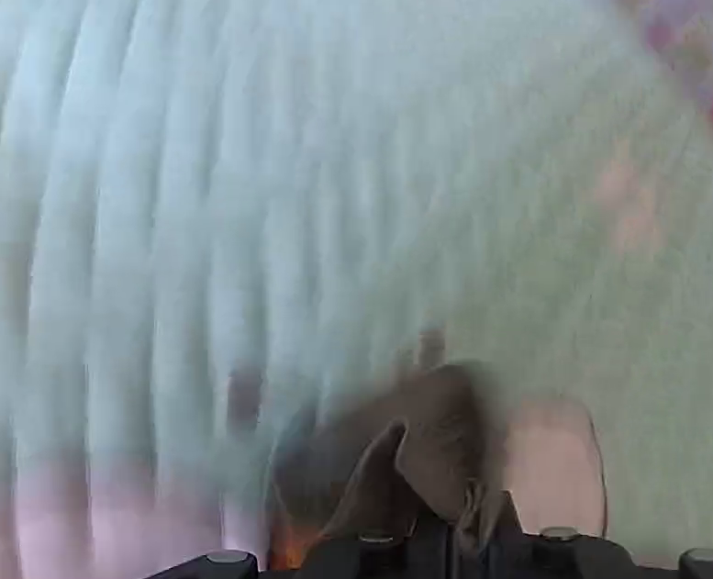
<question>Find the depth of the point at column 640, row 89.</question>
<answer>418mm.</answer>
<question>what depth is the point at column 87, row 155 at</question>
<answer>179mm.</answer>
<question>How long would a straight line from the bedspread located at column 112, row 86 to the point at column 556, row 142 be?</question>
<answer>210mm.</answer>
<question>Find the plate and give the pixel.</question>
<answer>I can't find the plate in this picture.</answer>
